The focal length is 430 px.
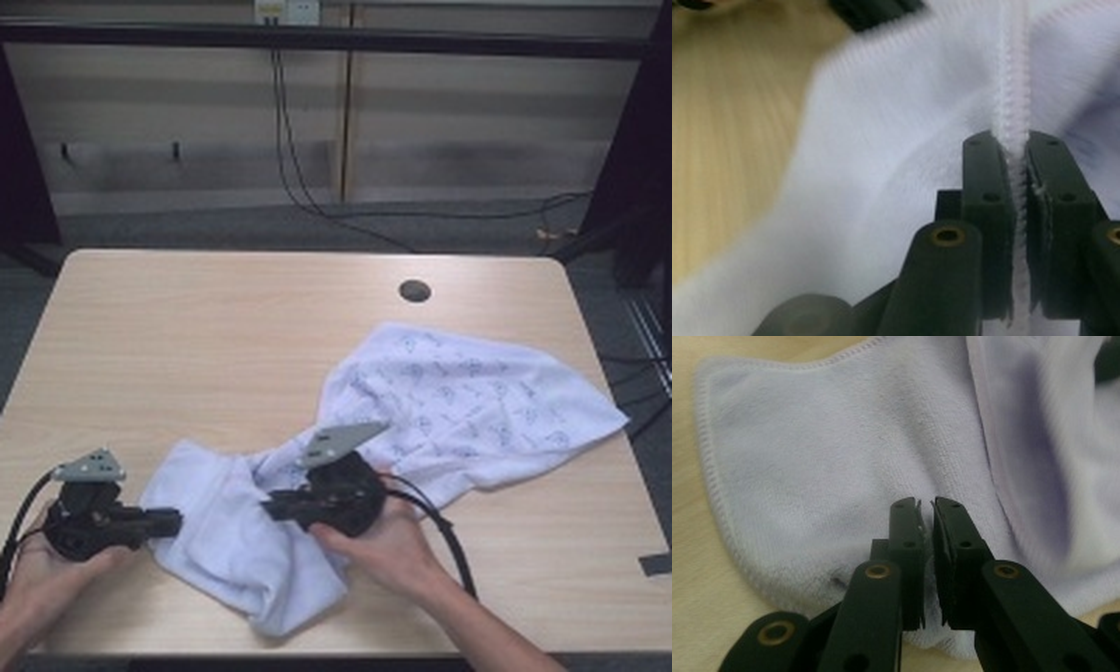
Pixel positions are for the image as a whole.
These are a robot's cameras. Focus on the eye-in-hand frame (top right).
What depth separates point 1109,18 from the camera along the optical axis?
147 millimetres

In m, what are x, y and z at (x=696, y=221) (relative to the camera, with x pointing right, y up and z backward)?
(-0.083, -0.022, -0.203)

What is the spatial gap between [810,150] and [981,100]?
82mm

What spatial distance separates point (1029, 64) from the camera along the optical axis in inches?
5.56

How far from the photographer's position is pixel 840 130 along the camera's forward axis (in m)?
0.187

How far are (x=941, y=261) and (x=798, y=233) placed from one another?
11.9 cm

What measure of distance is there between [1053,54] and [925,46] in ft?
0.162

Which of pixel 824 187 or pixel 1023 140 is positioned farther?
pixel 824 187

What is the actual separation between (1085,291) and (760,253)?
13.3 cm

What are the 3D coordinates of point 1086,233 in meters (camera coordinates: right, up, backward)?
(0.033, -0.012, -0.071)

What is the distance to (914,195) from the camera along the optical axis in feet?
0.491

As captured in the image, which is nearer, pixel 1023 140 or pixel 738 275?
pixel 1023 140

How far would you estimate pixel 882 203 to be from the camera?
16.6cm

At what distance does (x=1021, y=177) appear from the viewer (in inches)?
3.80

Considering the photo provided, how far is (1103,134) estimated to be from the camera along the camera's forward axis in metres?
0.149

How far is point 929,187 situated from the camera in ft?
0.470

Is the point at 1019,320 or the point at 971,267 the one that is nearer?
the point at 971,267
